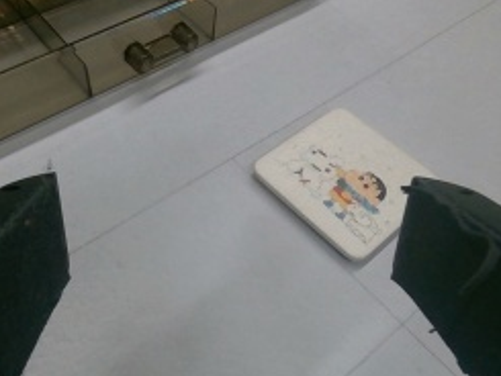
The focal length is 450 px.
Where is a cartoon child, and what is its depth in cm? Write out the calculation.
Pixel: (360, 189)
Endpoints: (334, 187), (377, 204)
Size in the image = sqrt((377 - 334)^2 + (204 - 187)^2) = 46 px
Real size: about 1.8 cm
Distance = focal length * real size / size in the image = 450 * 1.8 / 46 = 17.6 cm
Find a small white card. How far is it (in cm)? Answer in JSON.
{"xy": [336, 172], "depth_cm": 18.0}
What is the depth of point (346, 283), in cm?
16.0
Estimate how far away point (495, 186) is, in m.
0.185
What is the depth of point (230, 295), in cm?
15.5
